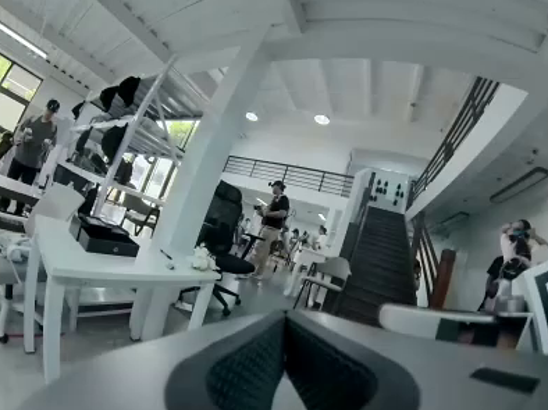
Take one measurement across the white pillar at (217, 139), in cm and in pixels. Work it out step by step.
Actual size ≈ 28.4 cm
Edge pixels: (196, 130), (231, 145)
Apparent size = √((231 − 196)² + (145 − 130)²) = 38 px
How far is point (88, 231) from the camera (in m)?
0.67
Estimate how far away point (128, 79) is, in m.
1.19
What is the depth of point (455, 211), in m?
3.58
